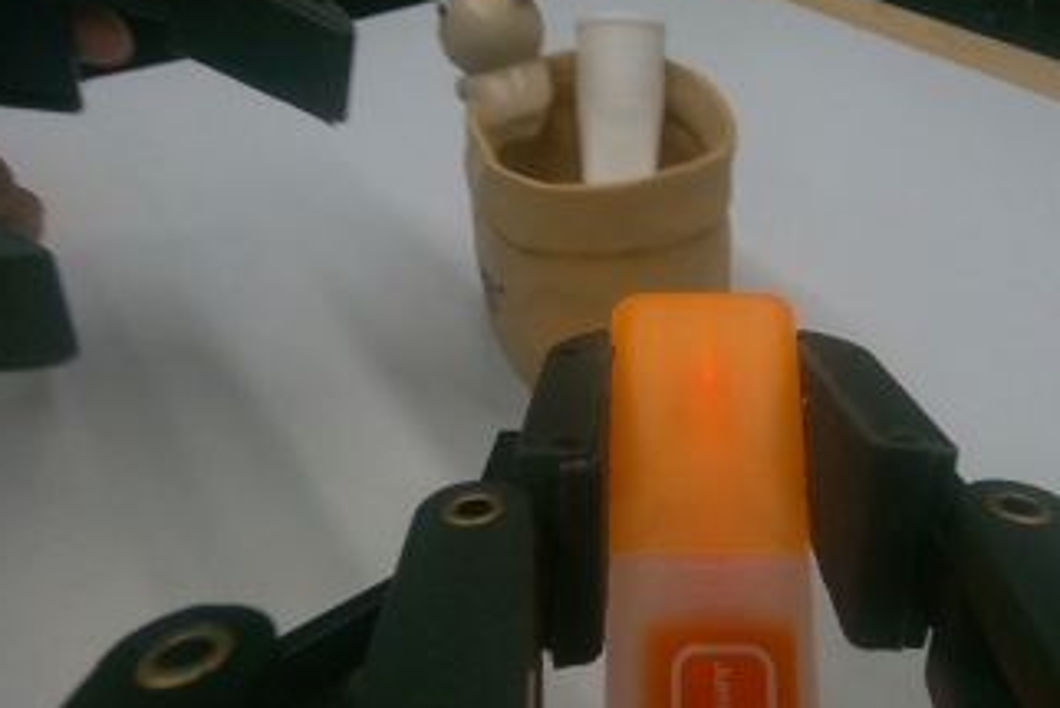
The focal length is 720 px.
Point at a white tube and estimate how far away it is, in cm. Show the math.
Position in the image: (620, 90)
Edge pixels: (577, 98), (663, 98)
Size in the image = 663 − 577 = 86 px
True size ≈ 2.3 cm
Depth = focal length × true size / size in the image = 720 × 2.3 / 86 = 19.3 cm
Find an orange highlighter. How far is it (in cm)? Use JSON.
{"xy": [706, 446], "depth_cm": 8.1}
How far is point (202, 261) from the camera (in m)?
0.262
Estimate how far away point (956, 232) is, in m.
0.278
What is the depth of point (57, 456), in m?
0.199
